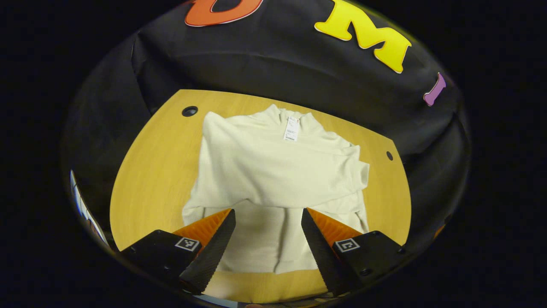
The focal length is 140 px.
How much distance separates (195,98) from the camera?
1.371ft

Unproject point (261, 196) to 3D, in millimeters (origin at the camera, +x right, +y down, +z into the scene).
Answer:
(-23, 92, 274)

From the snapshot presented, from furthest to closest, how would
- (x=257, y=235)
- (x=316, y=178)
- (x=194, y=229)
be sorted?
(x=316, y=178)
(x=257, y=235)
(x=194, y=229)

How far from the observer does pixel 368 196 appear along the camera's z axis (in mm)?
334

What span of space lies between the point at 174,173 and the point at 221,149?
14.0 cm

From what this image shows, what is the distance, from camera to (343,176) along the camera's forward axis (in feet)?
1.120

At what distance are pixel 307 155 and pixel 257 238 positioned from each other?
262 mm

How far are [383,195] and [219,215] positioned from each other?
506 millimetres

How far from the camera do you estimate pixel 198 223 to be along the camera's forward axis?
98mm

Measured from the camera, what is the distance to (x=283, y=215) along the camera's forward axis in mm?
257

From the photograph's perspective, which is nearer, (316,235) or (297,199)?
(316,235)

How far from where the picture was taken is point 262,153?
0.338 metres

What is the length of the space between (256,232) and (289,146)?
0.830 ft

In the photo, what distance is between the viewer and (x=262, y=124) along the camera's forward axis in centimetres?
37.5

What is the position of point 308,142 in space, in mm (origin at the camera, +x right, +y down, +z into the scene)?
(102, -49, 383)

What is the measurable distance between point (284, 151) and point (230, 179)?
15.7cm

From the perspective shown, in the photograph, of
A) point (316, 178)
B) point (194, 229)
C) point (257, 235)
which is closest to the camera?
point (194, 229)

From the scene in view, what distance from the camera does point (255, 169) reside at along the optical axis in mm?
309

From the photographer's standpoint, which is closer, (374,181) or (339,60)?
(339,60)

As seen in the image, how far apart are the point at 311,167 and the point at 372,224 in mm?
293

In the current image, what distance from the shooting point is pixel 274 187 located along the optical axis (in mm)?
292

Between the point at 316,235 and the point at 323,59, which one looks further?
the point at 323,59

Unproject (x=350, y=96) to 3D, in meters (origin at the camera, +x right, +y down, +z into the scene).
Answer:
(0.271, -0.241, 0.380)
